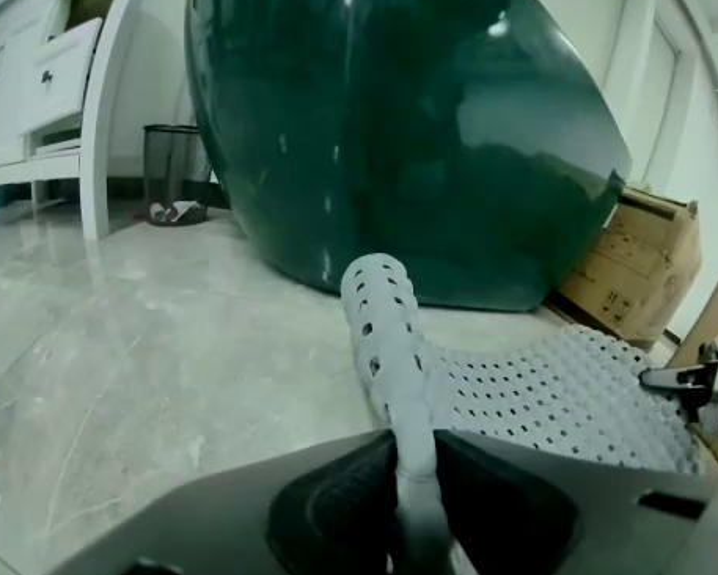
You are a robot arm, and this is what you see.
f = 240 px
### Tell me the distance from the viewpoint to the surface at column 549, row 261. (Unit: metres) Roughly is fine. Tell me briefly.
The depth is 0.45 m.

### Which one is less deep in the scene, the surface at column 369, row 223 or the surface at column 205, row 256? Tell me briefly.
the surface at column 369, row 223

### Taking the surface at column 446, row 90 as the reference, how far behind it is the surface at column 567, row 263 in depth? (Unit: metres) Roughly is fine. Tell me briefly.
The surface at column 567, row 263 is farther by 0.26 m.

### Give me the depth of the surface at column 610, row 212. (Unit: metres) Roughly is fine. Tell me briefly.
Approximately 0.42 m.

### The surface at column 549, row 261 from the surface at column 567, row 263, distance? (Unit: metres) Roughly is fine. Tell me briefly.
About 0.11 m, straight-line.

